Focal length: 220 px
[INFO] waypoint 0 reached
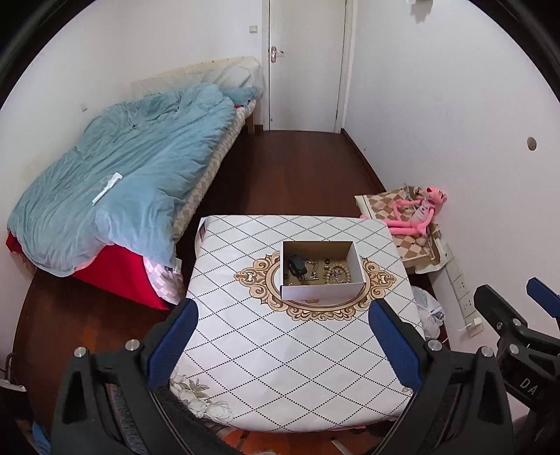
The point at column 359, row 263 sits 46.4 centimetres from the camera.
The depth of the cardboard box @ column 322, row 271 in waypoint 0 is 53.2 centimetres.
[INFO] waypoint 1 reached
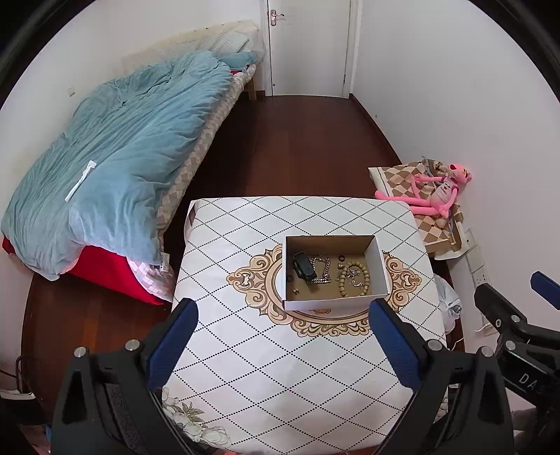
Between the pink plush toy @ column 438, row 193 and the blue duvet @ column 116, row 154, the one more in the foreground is the blue duvet.
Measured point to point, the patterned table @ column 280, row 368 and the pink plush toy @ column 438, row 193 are 89.5 centimetres apart.
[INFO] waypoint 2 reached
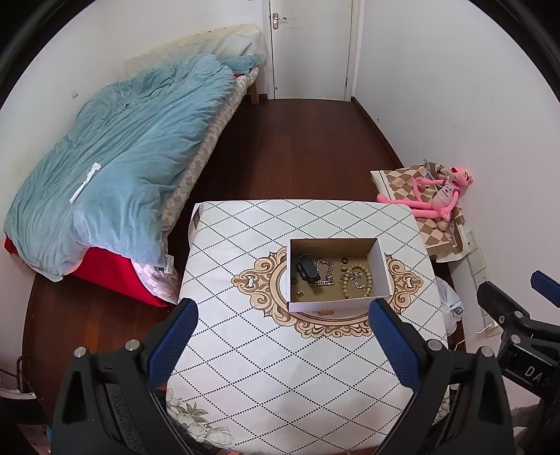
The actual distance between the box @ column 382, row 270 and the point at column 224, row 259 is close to 32.5 centimetres.
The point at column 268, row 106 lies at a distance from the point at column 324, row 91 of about 67.7 centimetres.
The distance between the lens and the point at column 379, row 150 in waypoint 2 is 146.2 centimetres.
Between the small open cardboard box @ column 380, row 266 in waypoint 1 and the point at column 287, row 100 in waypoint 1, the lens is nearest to the small open cardboard box @ column 380, row 266 in waypoint 1.
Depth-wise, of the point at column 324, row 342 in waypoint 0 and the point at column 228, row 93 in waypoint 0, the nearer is the point at column 324, row 342 in waypoint 0.
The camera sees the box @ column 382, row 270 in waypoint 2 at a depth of 36.7 centimetres.
